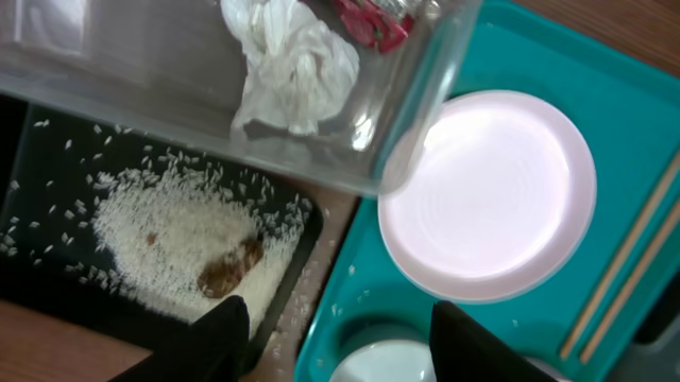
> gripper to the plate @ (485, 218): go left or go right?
Right.
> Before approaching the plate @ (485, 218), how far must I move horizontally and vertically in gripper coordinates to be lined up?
Right 131mm, then down 87mm.
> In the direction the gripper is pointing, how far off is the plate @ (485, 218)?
Approximately 201mm.
